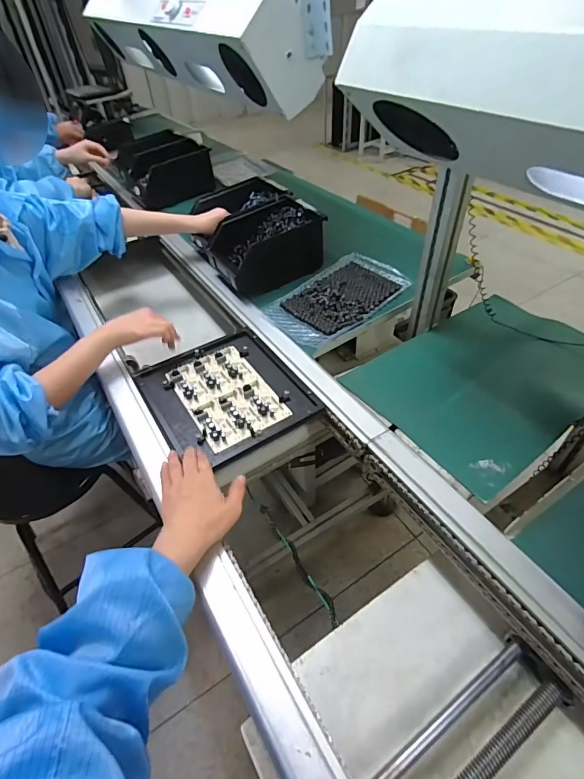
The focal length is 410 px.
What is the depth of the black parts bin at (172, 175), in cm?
125.2
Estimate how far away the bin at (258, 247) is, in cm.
88.1
